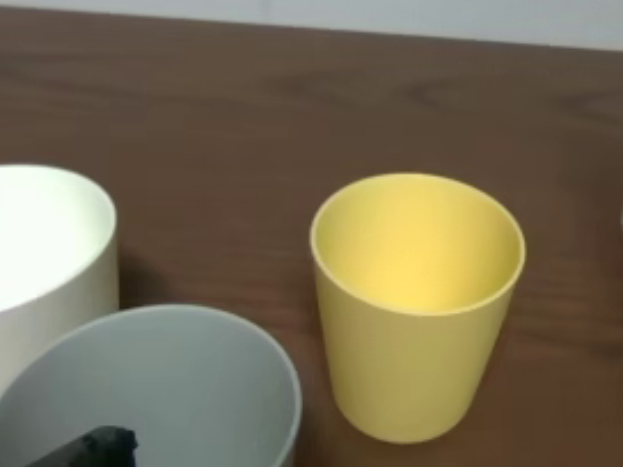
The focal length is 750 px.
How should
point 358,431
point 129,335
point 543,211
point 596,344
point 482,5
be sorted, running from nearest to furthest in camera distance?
point 129,335, point 358,431, point 596,344, point 543,211, point 482,5

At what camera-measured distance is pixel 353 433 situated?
300mm

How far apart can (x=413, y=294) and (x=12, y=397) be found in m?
0.15

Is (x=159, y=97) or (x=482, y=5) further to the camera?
(x=482, y=5)

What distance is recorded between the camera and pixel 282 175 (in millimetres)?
441

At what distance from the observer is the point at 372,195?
28.7 centimetres

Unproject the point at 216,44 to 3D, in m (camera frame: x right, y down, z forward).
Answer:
(-0.067, -0.140, 0.573)

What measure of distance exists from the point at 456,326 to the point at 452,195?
0.06 meters

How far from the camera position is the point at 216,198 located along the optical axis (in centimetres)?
42.3

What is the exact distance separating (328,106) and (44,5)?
0.834ft

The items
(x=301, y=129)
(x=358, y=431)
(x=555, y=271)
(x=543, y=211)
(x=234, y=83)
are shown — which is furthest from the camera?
(x=234, y=83)

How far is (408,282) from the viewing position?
31.0 cm

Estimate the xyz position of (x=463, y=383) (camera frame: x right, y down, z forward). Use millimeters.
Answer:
(57, 56, 275)

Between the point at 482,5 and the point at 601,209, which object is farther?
the point at 482,5

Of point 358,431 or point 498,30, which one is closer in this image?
point 358,431

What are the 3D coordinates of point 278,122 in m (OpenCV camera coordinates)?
(-0.019, -0.071, 0.485)

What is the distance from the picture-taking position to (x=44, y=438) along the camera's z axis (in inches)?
8.95

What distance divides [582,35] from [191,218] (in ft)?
1.19

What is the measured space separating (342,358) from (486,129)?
26.2 centimetres

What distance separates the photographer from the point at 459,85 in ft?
1.74

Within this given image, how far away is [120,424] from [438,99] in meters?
0.34

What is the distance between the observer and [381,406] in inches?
10.98

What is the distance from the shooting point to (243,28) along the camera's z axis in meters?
0.60
